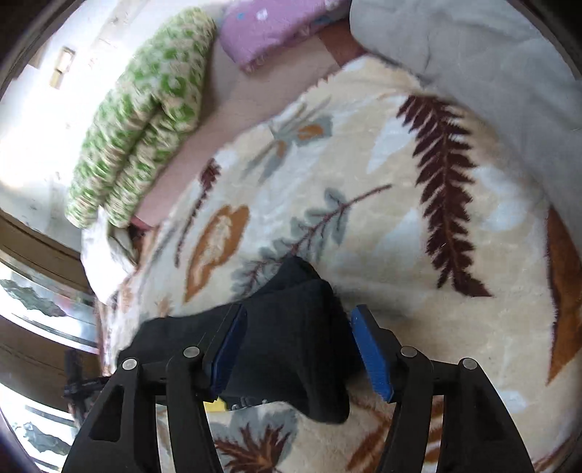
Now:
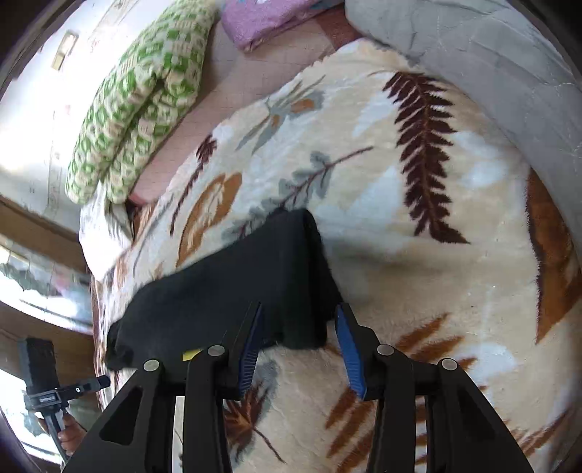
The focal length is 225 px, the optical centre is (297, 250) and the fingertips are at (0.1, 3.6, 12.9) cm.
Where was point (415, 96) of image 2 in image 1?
[432, 124]
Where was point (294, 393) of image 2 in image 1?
[315, 439]
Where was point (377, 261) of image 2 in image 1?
[399, 314]
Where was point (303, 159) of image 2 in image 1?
[316, 196]
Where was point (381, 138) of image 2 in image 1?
[400, 174]
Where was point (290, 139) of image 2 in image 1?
[299, 170]
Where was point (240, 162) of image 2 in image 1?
[246, 194]
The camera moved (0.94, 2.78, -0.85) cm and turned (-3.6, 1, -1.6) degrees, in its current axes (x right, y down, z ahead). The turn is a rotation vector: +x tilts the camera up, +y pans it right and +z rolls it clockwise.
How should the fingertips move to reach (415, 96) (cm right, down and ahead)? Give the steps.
In image 1: (432, 124)
Lens distortion: noticeable, but triangulation still works here
With the camera's turn undone = (432, 124) rotated by (3.6, -1, 1.6) degrees = (435, 110)
Shift in x = 435 − 415 = 20 px
Pixels from centre = 435 − 297 = 138 px
Depth = (focal length × move right − pixels from centre × move ahead) / shift = (225 × 0.94 − 138 × (-0.85)) / 20 = (211.5 − (-117.3)) / 20 = 328.8 / 20 = 16.4 cm
Right of the camera ≈ 12.1 cm
Down from the camera ≈ -15.7 cm
Offset = (right, down, depth) − fingertips = (12.1, -15.7, 16.4) − (0.1, 3.6, 12.9) = (12.0, -19.3, 3.5) cm
Would closing now pinch that exact spot? no
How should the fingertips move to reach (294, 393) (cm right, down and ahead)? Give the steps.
In image 1: (315, 439)
Lens distortion: too large to triangulate
Depth by eye ≈ 13.8 cm
Right of the camera ≈ -0.2 cm
Down from the camera ≈ 10.3 cm
Offset = (right, down, depth) − fingertips = (-0.2, 10.3, 13.8) − (0.1, 3.6, 12.9) = (-0.3, 6.7, 0.9) cm
Would closing now pinch that exact spot? no
